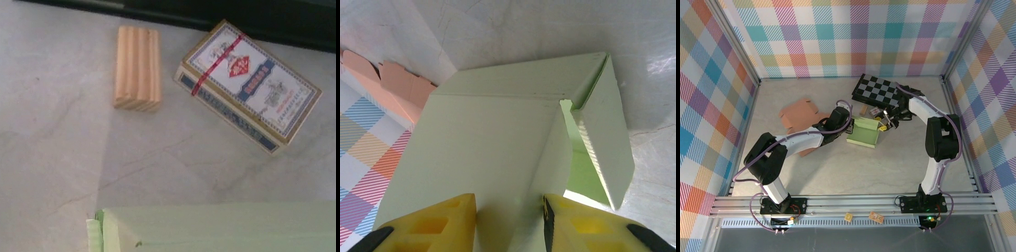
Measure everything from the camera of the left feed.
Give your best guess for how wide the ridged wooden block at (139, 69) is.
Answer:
I'd say 3.0 centimetres.
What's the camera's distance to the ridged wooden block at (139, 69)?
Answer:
That's 23.7 centimetres.
